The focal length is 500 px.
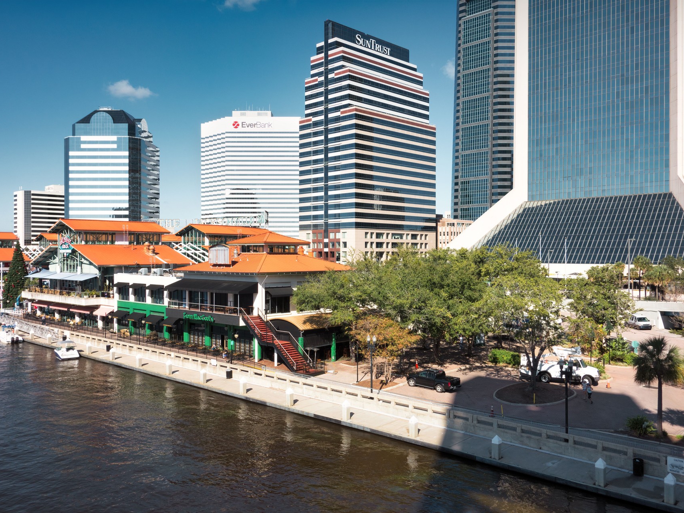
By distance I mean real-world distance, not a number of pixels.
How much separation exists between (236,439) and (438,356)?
74.7ft

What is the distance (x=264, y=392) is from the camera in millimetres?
40179

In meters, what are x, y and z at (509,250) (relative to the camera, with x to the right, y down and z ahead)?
(20.40, -0.74, 60.19)

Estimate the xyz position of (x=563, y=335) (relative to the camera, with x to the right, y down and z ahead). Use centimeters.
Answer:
(1582, 562, 3511)

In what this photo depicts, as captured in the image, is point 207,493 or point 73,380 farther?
point 73,380

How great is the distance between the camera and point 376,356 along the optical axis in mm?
41090

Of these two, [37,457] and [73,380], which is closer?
[37,457]

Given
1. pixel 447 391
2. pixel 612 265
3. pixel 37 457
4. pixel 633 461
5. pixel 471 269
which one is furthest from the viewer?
pixel 612 265

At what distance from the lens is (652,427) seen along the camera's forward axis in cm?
2763

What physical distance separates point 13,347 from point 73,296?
1078 cm

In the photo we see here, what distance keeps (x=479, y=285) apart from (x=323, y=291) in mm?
14316

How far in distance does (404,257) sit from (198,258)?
124 ft

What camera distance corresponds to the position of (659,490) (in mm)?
21794

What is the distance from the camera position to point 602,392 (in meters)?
36.9

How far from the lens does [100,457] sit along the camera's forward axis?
2915 cm

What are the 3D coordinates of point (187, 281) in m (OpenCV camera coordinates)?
(-17.46, 2.90, 56.99)

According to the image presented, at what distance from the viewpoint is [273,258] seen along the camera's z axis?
180 feet

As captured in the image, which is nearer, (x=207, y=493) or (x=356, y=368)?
(x=207, y=493)

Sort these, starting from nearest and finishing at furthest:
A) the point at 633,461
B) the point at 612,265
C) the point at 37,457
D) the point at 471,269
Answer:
the point at 633,461 < the point at 37,457 < the point at 471,269 < the point at 612,265

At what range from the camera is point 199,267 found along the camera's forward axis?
58.1m

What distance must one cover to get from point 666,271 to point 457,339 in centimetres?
3593

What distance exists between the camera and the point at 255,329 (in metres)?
47.2

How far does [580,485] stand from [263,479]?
50.8 feet
